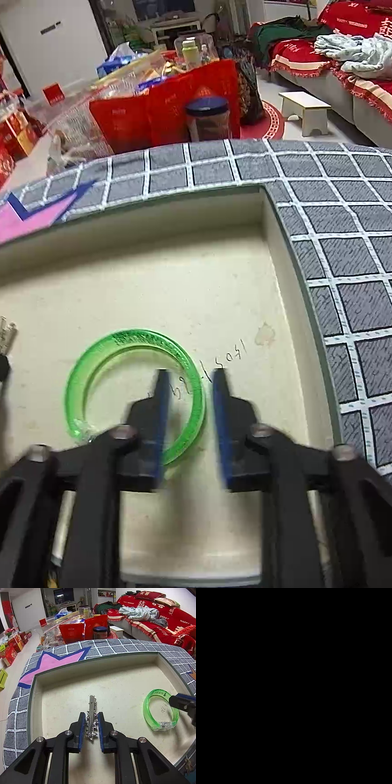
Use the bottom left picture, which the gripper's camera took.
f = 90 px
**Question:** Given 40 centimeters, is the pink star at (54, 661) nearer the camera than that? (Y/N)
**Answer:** Y

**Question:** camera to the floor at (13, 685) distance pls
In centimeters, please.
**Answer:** 91.2

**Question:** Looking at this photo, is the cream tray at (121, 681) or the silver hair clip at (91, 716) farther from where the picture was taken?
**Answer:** cream tray

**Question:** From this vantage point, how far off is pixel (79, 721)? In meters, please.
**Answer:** 0.089

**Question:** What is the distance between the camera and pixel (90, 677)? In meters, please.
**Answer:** 0.177

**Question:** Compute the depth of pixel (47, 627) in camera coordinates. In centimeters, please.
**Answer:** 53.0

